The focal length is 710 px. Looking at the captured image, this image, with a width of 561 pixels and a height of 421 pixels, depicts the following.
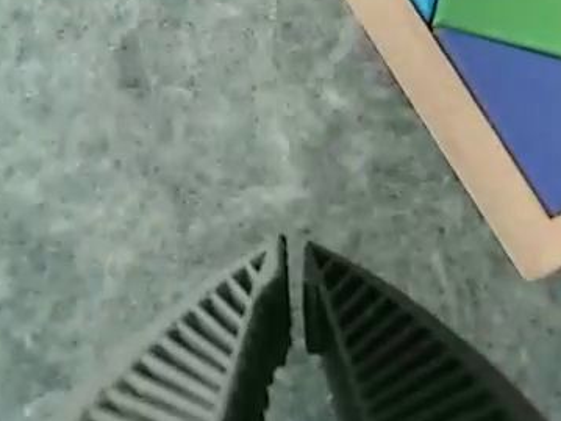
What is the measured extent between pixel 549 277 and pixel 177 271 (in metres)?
0.08

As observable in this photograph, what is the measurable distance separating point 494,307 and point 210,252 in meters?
0.06

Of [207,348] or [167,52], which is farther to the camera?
[167,52]

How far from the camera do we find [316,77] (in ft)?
0.51

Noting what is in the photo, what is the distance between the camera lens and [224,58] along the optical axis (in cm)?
15.7

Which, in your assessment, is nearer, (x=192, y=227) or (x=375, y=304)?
(x=375, y=304)

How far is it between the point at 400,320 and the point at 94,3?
100mm

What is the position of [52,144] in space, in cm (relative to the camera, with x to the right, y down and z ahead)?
(-4.8, -1.4, 15.5)

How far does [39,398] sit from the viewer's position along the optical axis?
15.0 centimetres

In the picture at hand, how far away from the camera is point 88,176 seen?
155 millimetres

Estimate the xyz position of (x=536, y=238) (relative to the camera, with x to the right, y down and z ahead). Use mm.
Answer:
(56, 6, 151)

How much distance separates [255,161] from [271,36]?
0.093 ft

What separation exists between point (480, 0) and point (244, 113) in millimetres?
60

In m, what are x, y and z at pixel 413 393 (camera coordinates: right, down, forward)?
(0.017, 0.023, 0.092)

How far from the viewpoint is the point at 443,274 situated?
15.1 centimetres

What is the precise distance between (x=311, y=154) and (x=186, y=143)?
0.03m

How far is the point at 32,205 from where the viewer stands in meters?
0.15

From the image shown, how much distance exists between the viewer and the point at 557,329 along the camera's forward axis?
15.0 cm

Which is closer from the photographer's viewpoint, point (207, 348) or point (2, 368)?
point (207, 348)

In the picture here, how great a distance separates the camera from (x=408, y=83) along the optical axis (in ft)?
0.51

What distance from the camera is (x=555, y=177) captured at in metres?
0.15
